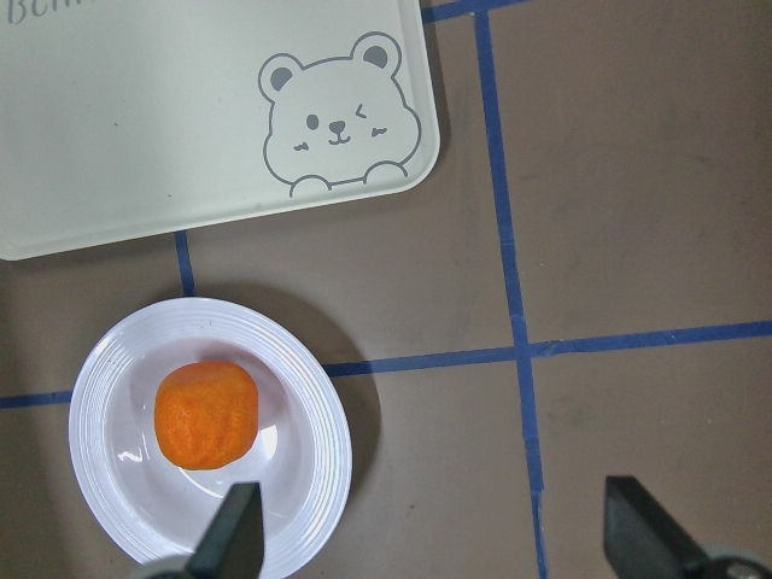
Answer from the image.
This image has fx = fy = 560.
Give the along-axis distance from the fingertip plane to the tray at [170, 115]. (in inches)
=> Something like 11.0 inches.
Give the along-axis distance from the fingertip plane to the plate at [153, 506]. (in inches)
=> Something like 10.5 inches.
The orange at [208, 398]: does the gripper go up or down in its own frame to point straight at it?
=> In the gripper's own frame, the vertical direction toward the orange at [208, 398] is down.
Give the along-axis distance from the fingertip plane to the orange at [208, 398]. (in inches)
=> Something like 8.4 inches.
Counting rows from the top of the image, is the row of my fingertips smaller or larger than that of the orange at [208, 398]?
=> The row number is larger for the fingertips.
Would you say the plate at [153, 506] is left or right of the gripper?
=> Going by the photo, left.
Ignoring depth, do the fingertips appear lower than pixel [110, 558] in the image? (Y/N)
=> N.
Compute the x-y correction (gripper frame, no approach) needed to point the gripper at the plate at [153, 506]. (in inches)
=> In the tool frame, pointing the fingers straight at the plate at [153, 506] calls for a shift of 7.8 inches to the left and 5.7 inches down.
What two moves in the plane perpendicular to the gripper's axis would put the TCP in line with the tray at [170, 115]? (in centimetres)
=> Aligning the claw with the tray at [170, 115] in the tool frame takes 17.6 centimetres to the left and 15.9 centimetres up.
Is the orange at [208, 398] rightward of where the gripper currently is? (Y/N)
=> N
